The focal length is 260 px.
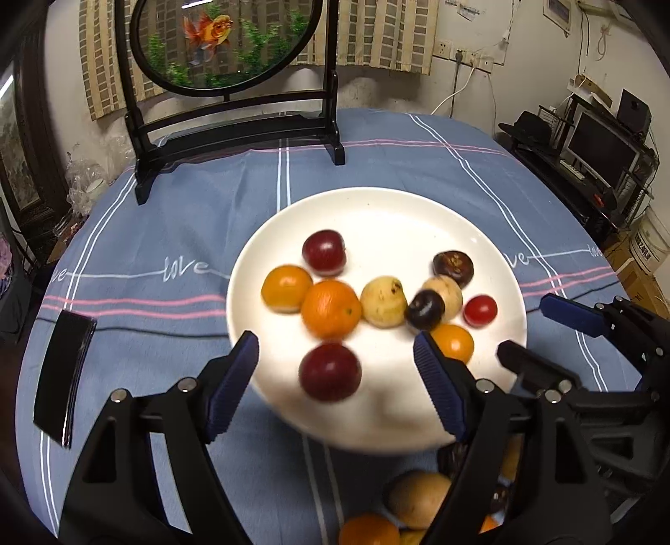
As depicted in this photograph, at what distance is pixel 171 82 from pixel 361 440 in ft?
1.625

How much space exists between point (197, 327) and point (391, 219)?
0.225 m

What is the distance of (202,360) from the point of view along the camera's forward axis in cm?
18.1

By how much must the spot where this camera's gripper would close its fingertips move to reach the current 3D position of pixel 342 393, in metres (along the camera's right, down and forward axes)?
(0.005, 0.044, 0.015)

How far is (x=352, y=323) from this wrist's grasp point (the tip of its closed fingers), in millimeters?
50

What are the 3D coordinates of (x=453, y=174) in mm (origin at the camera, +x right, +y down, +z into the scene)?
(192, -148, 366)

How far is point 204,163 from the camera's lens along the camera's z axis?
1.249 ft

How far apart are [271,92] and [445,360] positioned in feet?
3.565

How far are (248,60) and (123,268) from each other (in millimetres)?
344

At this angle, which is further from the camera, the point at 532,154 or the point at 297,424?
the point at 532,154

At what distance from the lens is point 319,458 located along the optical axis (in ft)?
0.456

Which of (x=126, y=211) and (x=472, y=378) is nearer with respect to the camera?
(x=472, y=378)

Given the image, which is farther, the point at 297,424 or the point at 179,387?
the point at 297,424

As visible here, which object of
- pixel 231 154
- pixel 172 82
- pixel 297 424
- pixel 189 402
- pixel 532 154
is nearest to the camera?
pixel 189 402

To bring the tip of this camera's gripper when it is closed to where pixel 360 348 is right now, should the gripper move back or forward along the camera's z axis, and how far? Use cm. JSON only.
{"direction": "forward", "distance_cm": 6.2}

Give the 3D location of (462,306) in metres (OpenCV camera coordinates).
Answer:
(0.119, 0.038, 0.216)

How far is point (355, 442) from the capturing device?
0.412 feet

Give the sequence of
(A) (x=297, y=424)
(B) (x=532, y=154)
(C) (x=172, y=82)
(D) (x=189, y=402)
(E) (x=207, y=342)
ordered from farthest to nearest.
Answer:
(B) (x=532, y=154), (C) (x=172, y=82), (E) (x=207, y=342), (A) (x=297, y=424), (D) (x=189, y=402)

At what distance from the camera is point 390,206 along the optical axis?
280mm

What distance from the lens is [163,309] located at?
0.207 m

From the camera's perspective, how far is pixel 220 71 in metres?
0.285

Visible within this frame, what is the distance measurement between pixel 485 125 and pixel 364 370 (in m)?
1.384

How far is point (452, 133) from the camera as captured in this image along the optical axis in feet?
1.566

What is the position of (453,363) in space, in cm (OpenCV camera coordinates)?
(4.5, 3.7, 8.6)

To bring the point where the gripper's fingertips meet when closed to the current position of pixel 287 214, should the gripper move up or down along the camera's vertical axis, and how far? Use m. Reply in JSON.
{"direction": "up", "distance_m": 0.086}

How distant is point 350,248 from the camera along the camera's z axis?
25.6 centimetres

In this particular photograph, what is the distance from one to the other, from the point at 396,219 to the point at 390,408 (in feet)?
0.638
